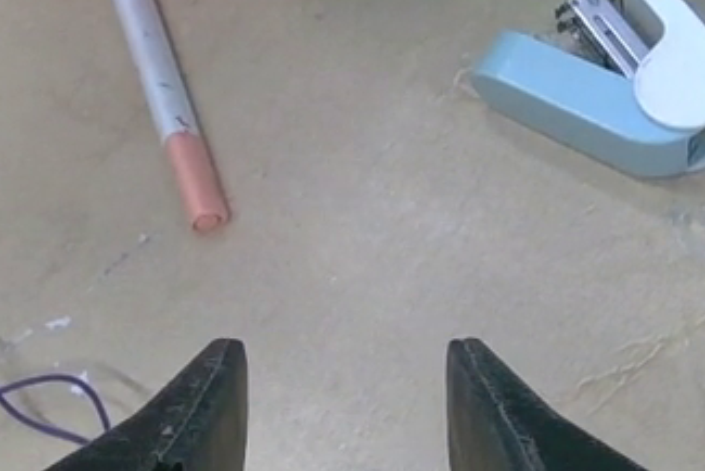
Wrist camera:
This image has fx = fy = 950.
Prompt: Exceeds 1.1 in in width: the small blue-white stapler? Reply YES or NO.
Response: YES

